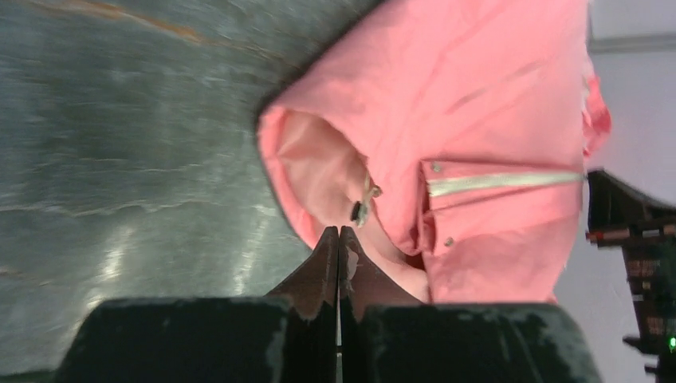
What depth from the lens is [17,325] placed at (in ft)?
0.458

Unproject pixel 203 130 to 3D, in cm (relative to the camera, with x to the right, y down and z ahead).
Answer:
(-7.3, -3.2, 17.8)

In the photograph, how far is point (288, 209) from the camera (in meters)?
0.225

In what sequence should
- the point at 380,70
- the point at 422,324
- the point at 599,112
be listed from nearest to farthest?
the point at 422,324 → the point at 380,70 → the point at 599,112

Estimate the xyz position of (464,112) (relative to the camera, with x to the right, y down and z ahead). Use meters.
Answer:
(0.110, -0.073, 0.313)

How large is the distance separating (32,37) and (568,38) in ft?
1.396

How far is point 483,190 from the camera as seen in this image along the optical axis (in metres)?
0.322

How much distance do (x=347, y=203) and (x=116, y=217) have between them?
13.4cm

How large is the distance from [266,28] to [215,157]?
0.078 meters

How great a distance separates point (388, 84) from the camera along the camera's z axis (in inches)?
8.92

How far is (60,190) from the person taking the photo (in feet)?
0.462

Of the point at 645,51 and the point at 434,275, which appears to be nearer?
the point at 434,275

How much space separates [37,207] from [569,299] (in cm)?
88.9

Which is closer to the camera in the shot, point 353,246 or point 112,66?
point 353,246

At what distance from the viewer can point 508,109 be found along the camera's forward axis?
0.340 meters

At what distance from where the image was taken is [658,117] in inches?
28.99

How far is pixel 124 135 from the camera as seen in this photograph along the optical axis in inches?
6.04

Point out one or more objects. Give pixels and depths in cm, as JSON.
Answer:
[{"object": "jacket", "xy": [478, 96], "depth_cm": 31.5}, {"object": "small metal fitting", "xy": [363, 203], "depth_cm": 24.7}]
